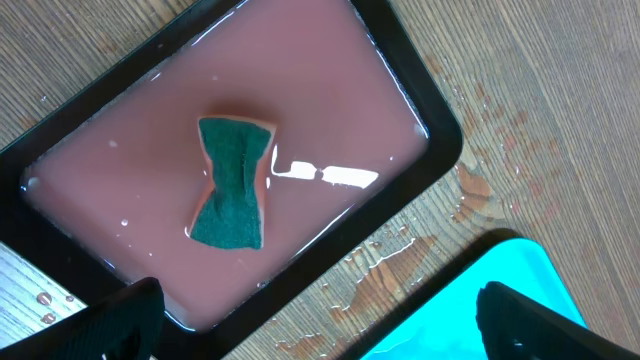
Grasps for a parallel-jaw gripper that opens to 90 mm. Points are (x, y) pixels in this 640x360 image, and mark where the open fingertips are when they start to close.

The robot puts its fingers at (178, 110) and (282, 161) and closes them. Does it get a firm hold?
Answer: Yes

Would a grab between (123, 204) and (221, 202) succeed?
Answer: No

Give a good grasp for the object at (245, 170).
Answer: [[190, 173], [276, 175]]

